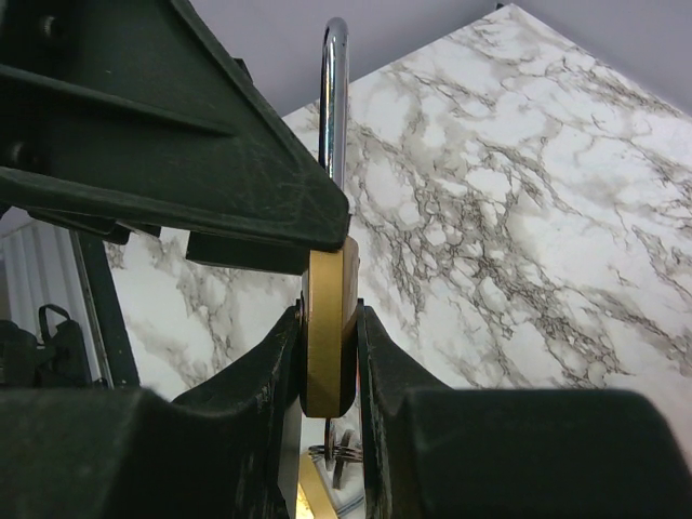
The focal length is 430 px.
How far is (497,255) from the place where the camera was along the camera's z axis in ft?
1.499

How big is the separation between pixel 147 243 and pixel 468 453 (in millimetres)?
572

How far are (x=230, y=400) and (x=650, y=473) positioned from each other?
0.205ft

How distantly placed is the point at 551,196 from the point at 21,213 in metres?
0.691

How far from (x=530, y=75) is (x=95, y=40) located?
0.611 metres

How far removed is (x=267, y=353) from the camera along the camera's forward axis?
103 mm

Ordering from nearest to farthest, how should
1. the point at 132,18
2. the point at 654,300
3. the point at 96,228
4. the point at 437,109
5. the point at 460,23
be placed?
the point at 132,18
the point at 96,228
the point at 654,300
the point at 437,109
the point at 460,23

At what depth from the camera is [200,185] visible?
3.82 inches

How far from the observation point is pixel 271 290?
48.0 centimetres

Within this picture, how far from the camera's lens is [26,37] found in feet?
0.294

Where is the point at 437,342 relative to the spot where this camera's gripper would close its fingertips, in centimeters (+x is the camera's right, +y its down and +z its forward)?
(9.4, 6.0, 27.3)

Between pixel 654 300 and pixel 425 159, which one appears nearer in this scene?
pixel 654 300

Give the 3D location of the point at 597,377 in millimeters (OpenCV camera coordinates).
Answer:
(227, 106, 383)

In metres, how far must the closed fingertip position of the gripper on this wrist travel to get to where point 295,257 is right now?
0.048

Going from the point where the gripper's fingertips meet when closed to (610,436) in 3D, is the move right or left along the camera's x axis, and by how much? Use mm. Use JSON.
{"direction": "right", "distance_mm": 26}

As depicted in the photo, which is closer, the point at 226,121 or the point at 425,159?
the point at 226,121

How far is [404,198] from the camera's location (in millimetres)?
513

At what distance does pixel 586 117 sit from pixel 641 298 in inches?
9.83

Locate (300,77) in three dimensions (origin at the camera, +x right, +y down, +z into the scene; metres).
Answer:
(-0.072, -0.272, 0.623)

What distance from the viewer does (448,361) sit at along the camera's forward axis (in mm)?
411

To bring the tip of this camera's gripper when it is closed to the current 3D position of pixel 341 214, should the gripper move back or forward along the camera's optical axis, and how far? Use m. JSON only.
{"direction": "back", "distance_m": 0.049}

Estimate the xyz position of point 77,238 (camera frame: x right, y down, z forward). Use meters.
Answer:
(-0.367, -0.032, 0.568)

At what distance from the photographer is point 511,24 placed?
25.19 inches

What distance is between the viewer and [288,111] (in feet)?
2.076

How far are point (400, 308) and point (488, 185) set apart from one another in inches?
7.39

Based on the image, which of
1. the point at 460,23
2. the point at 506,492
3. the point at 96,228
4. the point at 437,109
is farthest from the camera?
the point at 460,23

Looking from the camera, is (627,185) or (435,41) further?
(435,41)
